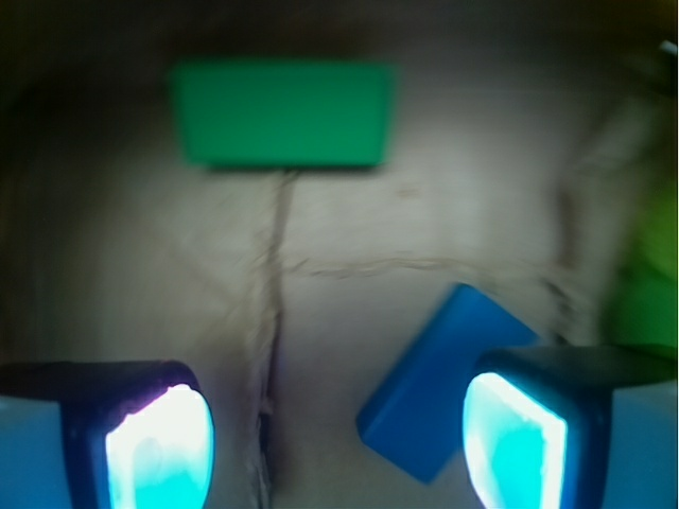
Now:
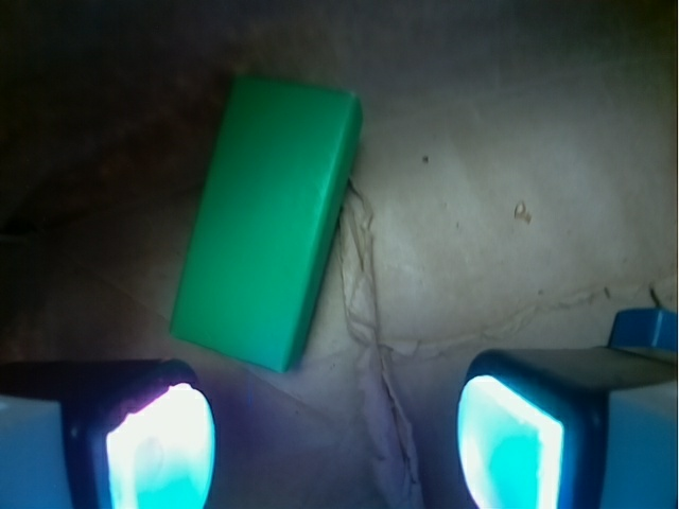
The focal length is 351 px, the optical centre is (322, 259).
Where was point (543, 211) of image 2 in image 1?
[424, 193]
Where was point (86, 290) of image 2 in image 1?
[64, 164]
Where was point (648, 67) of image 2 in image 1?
[563, 100]
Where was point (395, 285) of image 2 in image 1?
[297, 218]
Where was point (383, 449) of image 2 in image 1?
[258, 327]
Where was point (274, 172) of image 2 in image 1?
[219, 111]
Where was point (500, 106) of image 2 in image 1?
[420, 101]
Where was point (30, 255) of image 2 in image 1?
[23, 125]
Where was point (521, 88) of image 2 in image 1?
[443, 91]
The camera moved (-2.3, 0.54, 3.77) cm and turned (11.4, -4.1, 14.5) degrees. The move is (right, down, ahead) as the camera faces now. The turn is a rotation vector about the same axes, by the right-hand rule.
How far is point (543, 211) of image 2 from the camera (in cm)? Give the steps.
Same point in image 1: (424, 193)
Lens distortion: too large to triangulate
Estimated depth: about 11.0 cm
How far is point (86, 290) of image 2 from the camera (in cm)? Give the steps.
Same point in image 1: (64, 164)
Lens distortion: too large to triangulate
Estimated depth: about 11.7 cm
